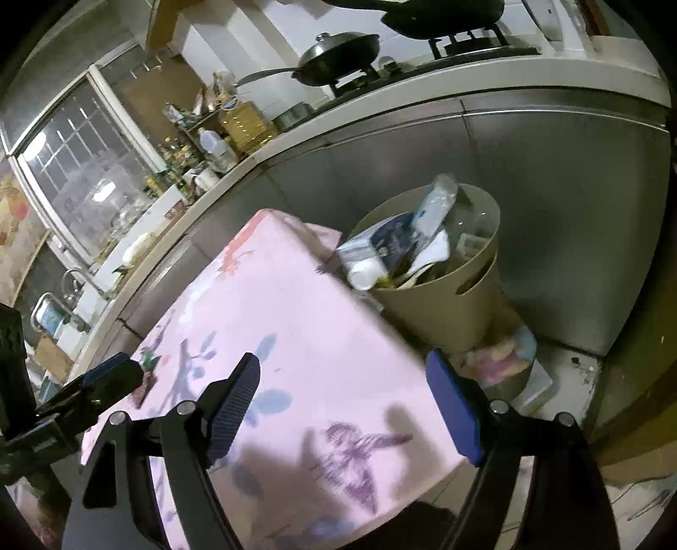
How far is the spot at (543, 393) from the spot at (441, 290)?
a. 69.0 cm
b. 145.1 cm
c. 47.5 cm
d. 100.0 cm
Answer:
c. 47.5 cm
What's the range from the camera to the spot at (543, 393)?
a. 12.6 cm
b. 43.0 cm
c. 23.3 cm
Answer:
b. 43.0 cm
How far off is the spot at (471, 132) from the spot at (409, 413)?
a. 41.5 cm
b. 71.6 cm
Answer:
a. 41.5 cm
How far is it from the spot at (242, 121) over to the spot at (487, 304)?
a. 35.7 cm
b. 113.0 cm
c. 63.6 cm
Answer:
b. 113.0 cm
